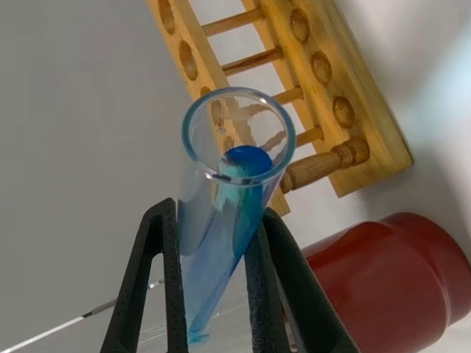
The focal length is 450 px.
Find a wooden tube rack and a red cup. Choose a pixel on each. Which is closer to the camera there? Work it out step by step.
Wooden tube rack: pixel (332, 92), depth ≈ 26.6 cm
Red cup: pixel (391, 268), depth ≈ 23.3 cm
Comparison: 23.3 < 26.6
Closer to the camera: red cup
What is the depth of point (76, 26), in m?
0.46
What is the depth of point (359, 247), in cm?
24.4
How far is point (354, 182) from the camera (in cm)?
27.9
